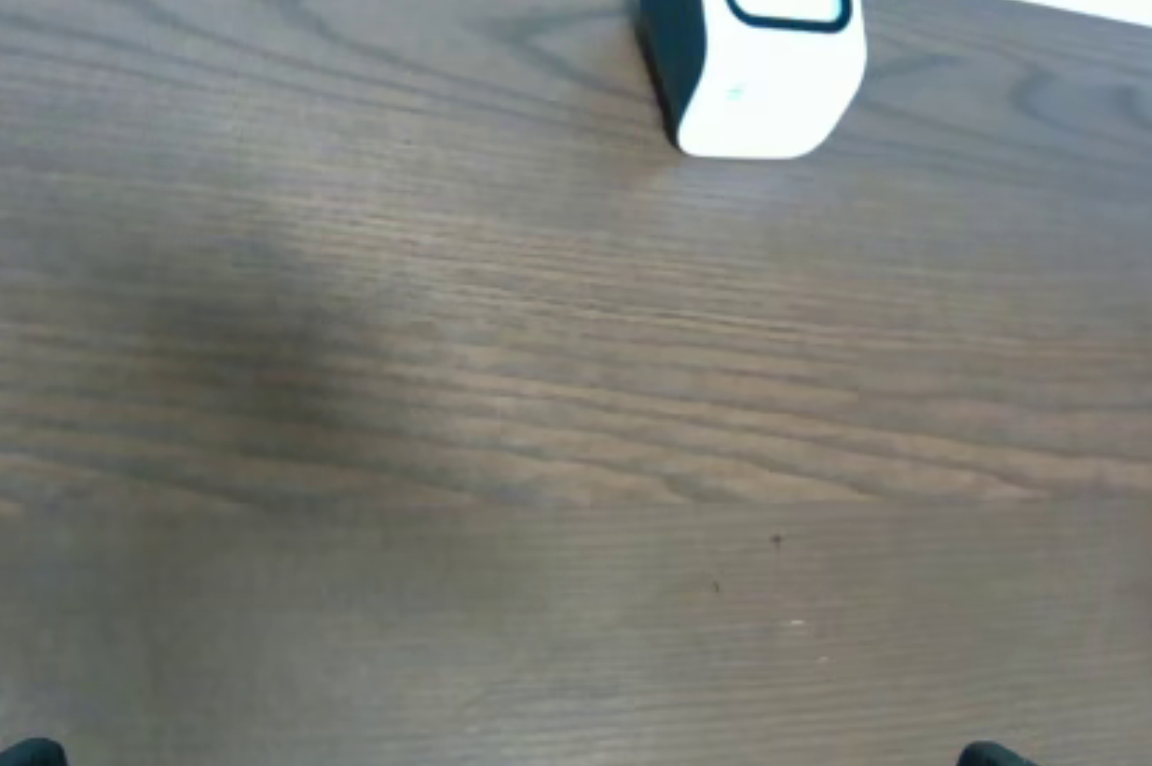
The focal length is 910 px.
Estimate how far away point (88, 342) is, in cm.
33.1
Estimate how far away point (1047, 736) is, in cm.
38.8
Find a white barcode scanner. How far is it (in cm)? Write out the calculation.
Location: (753, 26)
Opposite edges: (652, 62), (865, 62)
Size in the image = 865 - 652 = 213 px
Real size ~ 10.0 cm
Distance from the camera = focal length * real size / size in the image = 910 * 10.0 / 213 = 42.7 cm
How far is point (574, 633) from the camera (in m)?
0.344
